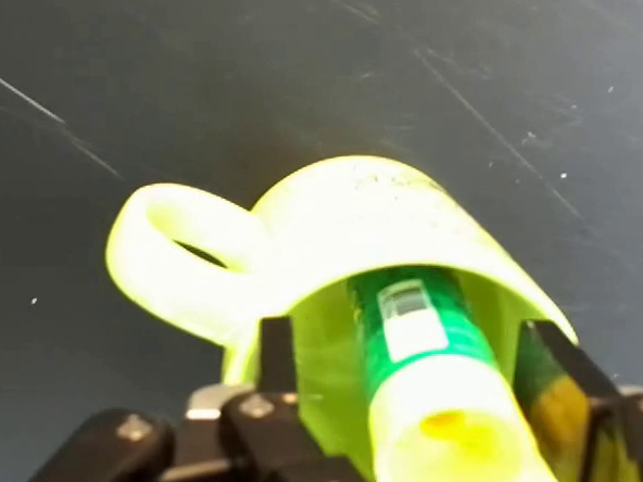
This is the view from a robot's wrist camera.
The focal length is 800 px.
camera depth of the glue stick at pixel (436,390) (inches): 6.0
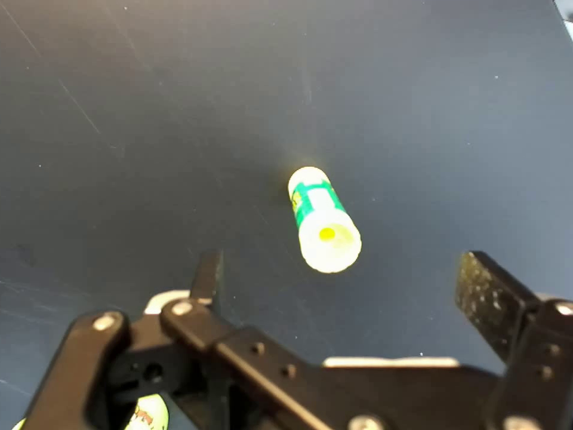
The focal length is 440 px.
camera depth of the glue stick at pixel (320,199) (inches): 9.9
